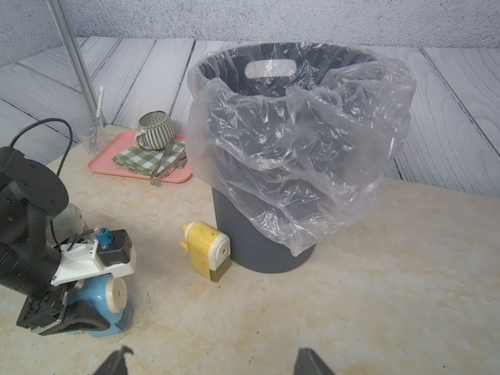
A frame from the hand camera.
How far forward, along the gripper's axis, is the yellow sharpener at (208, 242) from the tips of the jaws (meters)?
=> ~0.260 m
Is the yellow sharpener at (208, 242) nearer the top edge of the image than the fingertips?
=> yes
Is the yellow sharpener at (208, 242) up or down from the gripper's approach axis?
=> down
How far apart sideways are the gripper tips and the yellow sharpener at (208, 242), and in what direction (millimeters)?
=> 13 mm to the left
